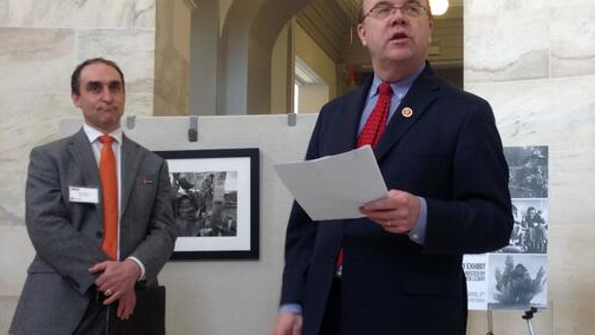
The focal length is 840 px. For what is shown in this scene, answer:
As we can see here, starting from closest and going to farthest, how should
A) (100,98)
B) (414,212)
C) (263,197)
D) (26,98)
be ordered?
1. (414,212)
2. (100,98)
3. (263,197)
4. (26,98)

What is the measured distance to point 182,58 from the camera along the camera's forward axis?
588 cm

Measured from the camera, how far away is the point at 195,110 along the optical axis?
8.75 m

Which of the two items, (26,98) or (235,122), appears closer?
(235,122)

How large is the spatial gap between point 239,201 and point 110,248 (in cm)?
105

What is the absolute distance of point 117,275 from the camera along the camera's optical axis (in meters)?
3.10

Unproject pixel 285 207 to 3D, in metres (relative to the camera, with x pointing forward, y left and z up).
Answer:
(4.20, 0.06, -0.20)

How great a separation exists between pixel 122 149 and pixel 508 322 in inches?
90.6

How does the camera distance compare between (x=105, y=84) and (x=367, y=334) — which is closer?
(x=367, y=334)

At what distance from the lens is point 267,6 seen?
9.02 m

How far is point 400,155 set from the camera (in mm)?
1999

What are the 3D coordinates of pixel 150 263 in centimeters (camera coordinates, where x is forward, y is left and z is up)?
(329, 57, -37)

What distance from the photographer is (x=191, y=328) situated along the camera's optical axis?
13.8 ft

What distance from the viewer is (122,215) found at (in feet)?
10.9

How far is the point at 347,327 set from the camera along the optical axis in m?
1.91

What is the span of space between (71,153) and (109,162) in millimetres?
149

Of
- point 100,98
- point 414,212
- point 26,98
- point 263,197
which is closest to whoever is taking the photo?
point 414,212

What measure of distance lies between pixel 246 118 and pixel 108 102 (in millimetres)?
1010

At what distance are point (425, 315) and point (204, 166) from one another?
251 cm

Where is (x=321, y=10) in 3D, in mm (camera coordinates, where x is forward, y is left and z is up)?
(13165, -384, 2467)

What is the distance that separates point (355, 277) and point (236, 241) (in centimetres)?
230

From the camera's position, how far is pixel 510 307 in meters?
3.82
